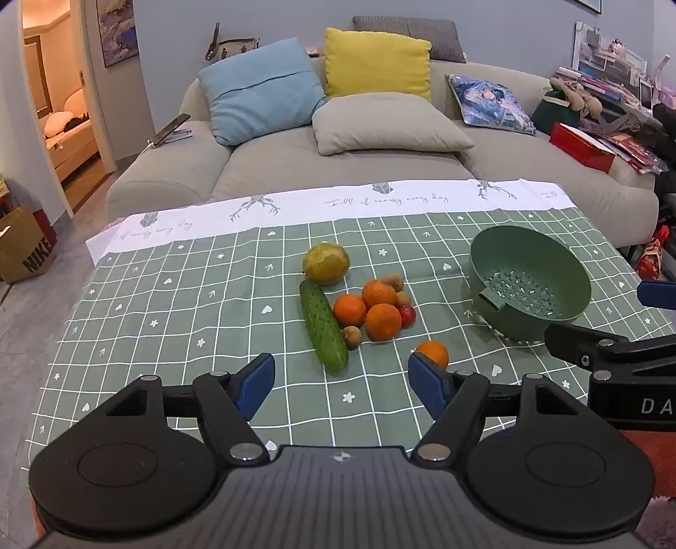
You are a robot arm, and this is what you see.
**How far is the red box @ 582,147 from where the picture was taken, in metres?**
0.870 m.

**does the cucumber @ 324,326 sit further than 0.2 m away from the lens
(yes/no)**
Yes.

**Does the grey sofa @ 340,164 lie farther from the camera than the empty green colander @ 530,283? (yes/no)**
Yes.

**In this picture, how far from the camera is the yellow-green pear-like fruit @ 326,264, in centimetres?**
45.0 cm.

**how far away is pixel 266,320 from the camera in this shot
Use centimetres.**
43.3 cm.

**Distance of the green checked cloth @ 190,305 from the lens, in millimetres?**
462 mm.

